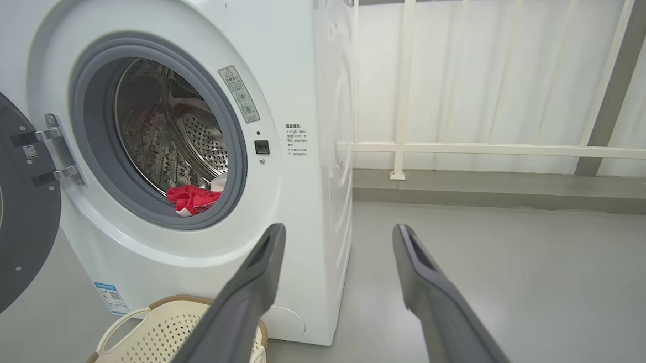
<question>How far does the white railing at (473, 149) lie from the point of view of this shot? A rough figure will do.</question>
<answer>roughly 114 centimetres</answer>
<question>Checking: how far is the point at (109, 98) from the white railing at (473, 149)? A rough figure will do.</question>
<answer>roughly 123 centimetres</answer>
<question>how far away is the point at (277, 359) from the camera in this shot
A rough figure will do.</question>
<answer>roughly 57 centimetres</answer>
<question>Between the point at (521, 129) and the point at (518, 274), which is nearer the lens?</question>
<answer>the point at (518, 274)</answer>
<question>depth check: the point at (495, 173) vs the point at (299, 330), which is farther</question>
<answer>the point at (495, 173)</answer>
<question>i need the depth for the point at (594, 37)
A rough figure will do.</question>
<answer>roughly 97 centimetres</answer>
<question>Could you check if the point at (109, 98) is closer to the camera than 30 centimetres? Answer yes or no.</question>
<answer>no</answer>
